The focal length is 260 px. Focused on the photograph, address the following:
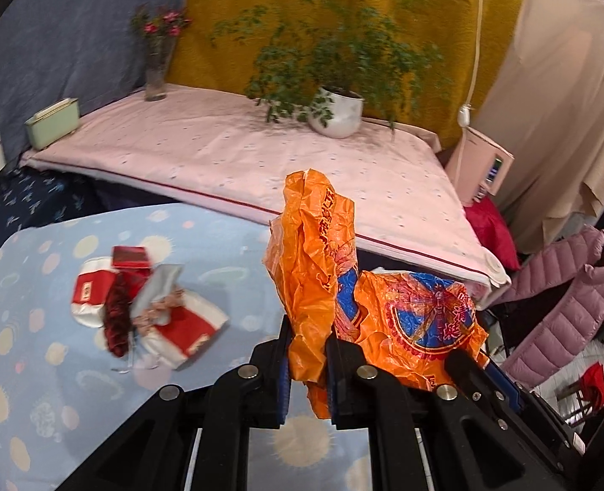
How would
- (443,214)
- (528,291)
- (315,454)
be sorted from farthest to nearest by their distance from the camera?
(528,291) > (443,214) > (315,454)

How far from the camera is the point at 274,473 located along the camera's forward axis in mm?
184

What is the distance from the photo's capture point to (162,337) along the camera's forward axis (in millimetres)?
231

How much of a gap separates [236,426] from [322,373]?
0.045 meters

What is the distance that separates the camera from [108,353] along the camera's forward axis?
22.9 cm

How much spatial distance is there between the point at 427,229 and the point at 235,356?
1.363 feet

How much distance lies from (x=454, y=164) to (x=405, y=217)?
394 mm

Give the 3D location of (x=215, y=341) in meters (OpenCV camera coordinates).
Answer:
(-0.103, 0.113, 0.280)

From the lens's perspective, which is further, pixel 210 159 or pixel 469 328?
pixel 210 159

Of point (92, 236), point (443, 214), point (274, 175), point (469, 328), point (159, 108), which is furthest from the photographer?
point (159, 108)

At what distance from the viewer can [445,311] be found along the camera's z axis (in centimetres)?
15.4

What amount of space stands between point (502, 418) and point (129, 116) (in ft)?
3.377

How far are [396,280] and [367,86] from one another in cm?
54.0

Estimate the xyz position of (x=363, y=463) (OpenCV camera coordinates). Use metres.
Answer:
(0.065, 0.234, 0.201)

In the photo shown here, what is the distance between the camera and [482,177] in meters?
0.661

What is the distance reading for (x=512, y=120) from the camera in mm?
634

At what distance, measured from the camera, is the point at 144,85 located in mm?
892

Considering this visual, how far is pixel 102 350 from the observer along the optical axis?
0.229 metres

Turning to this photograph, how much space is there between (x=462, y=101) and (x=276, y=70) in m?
0.627

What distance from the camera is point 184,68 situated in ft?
2.821

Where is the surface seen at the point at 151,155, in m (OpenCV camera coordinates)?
(-0.320, -0.193, 0.465)

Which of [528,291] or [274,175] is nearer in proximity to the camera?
[274,175]

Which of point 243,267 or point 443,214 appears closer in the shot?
point 243,267
